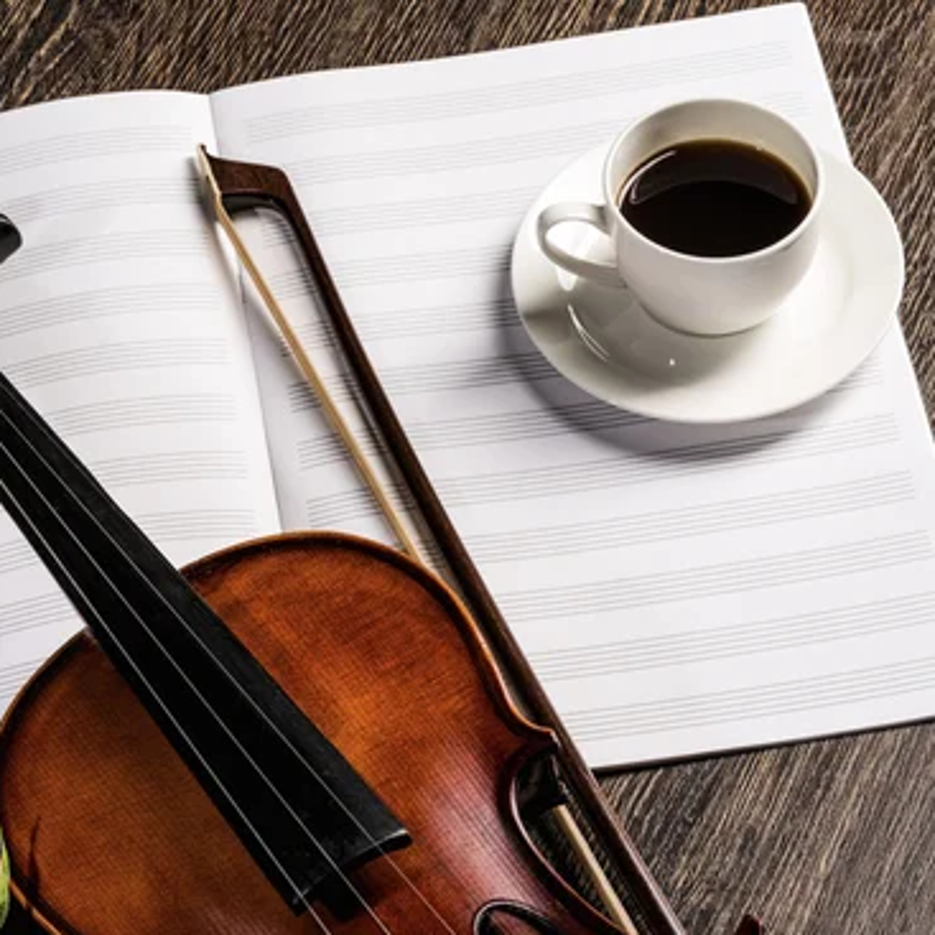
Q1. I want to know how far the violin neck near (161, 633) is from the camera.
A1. 97.4 cm

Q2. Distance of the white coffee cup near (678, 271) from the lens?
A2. 101.9 cm

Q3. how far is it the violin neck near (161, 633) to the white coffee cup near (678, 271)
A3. 23.5 cm

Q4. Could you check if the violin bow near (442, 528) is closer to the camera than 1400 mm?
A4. Yes

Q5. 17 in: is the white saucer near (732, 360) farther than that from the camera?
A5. Yes

